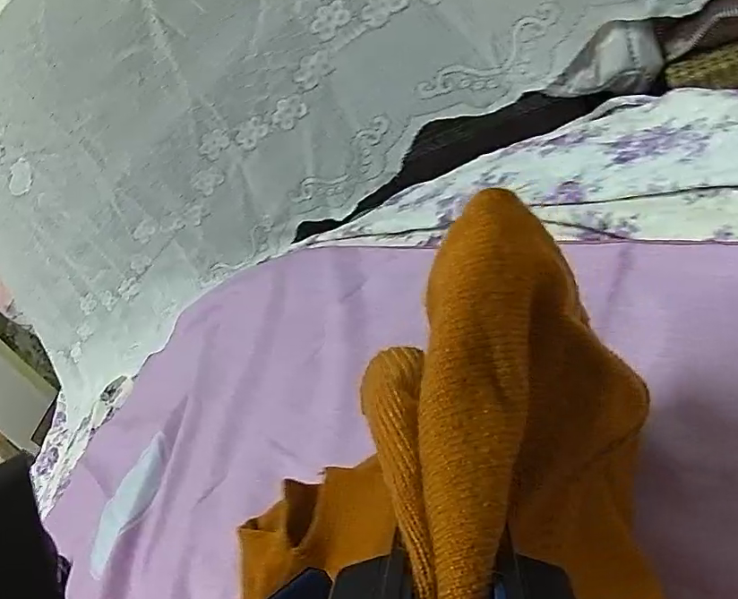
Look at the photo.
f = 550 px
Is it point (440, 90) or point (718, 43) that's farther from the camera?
Point (440, 90)
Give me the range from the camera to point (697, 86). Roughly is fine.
39 centimetres
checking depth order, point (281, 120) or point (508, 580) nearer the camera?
Point (508, 580)
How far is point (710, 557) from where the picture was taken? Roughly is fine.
16 centimetres
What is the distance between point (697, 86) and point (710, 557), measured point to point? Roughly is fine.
40 centimetres
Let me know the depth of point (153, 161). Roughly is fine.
73 centimetres
